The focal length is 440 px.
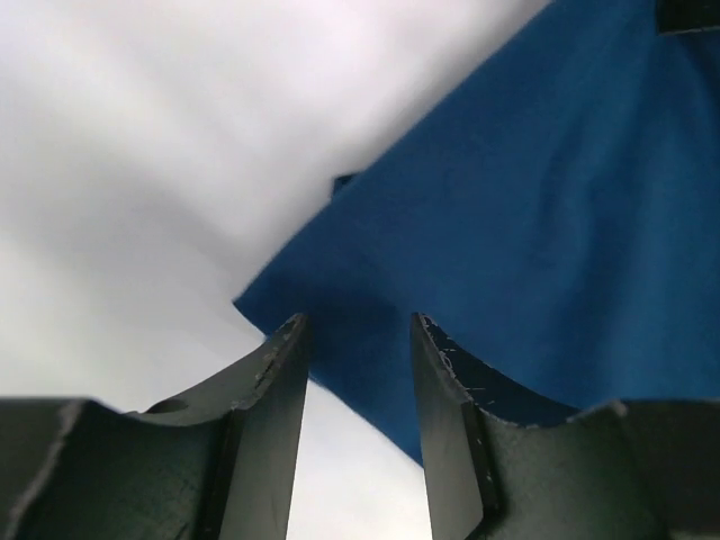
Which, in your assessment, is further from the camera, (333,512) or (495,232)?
(333,512)

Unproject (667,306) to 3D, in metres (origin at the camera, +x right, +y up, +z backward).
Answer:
(0.123, -0.014, -0.176)

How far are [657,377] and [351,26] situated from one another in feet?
0.605

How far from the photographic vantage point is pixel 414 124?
0.168m

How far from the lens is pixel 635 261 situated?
17.1cm

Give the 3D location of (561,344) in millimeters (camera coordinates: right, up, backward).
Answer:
(78, -28, -172)

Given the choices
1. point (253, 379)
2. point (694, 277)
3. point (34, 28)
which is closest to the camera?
point (253, 379)

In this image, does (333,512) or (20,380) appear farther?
(333,512)

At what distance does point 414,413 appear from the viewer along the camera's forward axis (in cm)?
16.4

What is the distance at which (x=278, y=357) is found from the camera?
104 mm

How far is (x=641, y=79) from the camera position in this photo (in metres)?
0.160

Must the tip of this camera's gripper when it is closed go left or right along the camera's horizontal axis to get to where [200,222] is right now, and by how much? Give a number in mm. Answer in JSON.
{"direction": "left", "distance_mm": 61}

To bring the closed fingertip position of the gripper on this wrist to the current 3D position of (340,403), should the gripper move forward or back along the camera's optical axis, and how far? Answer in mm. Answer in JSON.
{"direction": "forward", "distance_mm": 42}

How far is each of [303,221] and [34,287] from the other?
4.18 inches

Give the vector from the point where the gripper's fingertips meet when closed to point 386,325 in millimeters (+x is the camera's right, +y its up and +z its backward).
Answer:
(10, -1, -8)

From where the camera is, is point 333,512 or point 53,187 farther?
point 333,512

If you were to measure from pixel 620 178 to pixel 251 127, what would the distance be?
0.140m

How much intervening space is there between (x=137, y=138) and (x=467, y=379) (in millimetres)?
145

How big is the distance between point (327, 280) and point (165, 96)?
9.0 cm

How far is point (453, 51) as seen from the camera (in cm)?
16.5

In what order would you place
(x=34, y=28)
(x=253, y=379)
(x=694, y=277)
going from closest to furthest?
(x=253, y=379) → (x=34, y=28) → (x=694, y=277)

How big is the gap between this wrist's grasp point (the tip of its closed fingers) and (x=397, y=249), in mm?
29

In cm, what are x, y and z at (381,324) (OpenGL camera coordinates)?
(0.6, -1.8, -15.7)

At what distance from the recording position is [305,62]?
0.161m

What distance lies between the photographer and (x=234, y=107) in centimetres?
16.2

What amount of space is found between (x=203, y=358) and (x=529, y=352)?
0.427 feet

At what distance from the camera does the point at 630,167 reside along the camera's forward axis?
16.5 centimetres
